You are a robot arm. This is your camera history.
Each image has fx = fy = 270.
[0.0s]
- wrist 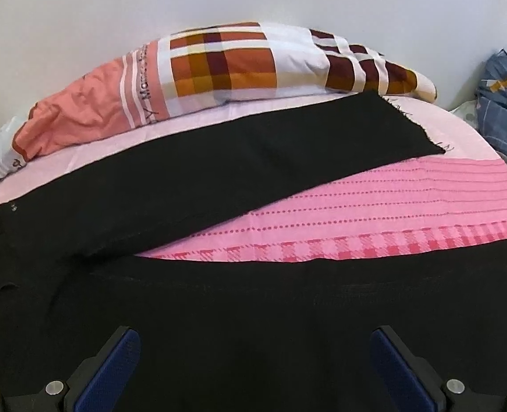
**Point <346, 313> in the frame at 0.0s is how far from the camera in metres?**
Approx. 0.190 meters

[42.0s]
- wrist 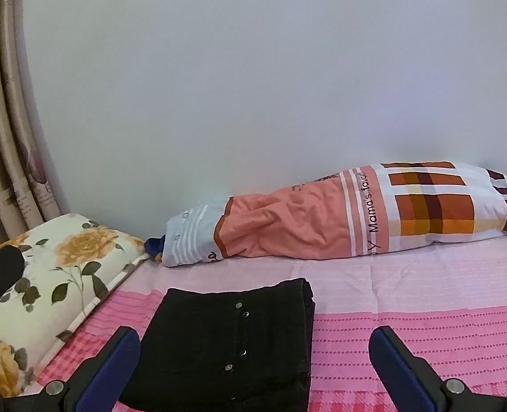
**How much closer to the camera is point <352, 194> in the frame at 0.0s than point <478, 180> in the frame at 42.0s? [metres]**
0.150 meters

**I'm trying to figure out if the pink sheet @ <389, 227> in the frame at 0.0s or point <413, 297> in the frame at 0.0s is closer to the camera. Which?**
Point <413, 297> in the frame at 0.0s

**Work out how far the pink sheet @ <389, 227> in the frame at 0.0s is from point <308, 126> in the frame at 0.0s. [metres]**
Approx. 0.203 meters

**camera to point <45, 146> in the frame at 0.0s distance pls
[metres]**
Approx. 0.442 meters

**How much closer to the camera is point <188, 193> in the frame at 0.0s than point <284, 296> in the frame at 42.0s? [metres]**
0.057 meters

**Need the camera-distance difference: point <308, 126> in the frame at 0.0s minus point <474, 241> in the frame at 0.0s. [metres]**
Approx. 0.160 meters

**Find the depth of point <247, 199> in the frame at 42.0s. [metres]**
Approx. 0.665 meters

